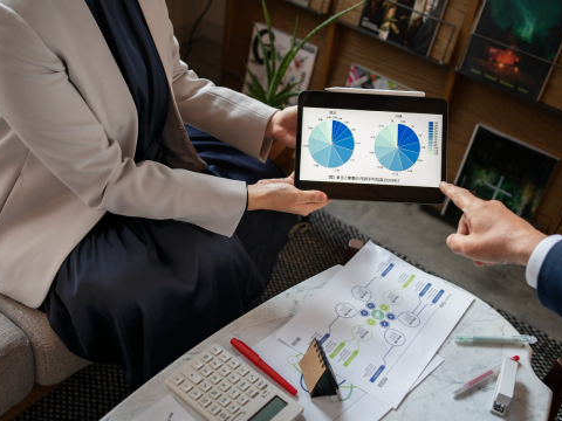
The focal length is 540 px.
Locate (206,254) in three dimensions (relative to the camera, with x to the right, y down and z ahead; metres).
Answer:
(-0.17, 0.10, 1.26)

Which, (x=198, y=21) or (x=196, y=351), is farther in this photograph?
(x=198, y=21)

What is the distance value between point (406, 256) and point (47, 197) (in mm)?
1384

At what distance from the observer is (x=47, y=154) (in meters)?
1.08

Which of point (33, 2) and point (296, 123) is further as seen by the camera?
point (296, 123)

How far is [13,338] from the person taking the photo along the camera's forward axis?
1152 mm

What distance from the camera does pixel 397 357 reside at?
3.58 ft

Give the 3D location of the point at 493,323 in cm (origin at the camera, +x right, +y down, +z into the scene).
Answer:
(48, 25, 121)

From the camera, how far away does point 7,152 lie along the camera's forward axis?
118 cm

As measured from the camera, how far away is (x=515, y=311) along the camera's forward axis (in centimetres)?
196

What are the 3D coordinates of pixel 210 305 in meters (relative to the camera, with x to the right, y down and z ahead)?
(-0.17, 0.23, 1.29)

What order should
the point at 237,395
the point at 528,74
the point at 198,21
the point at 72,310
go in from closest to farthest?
1. the point at 237,395
2. the point at 72,310
3. the point at 528,74
4. the point at 198,21

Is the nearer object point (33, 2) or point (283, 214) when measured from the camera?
point (33, 2)

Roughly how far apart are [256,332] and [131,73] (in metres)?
0.61

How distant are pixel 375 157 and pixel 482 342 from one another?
47cm

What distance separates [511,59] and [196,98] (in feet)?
3.67

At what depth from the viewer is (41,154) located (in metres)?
1.09

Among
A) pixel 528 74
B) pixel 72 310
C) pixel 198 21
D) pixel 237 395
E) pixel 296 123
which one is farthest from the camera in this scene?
pixel 198 21

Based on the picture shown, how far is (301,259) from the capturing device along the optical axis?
2056 millimetres

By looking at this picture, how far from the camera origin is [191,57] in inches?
109

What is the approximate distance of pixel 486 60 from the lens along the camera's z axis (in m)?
1.92

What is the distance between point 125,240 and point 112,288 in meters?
0.13

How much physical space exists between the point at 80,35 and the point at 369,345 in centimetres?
84
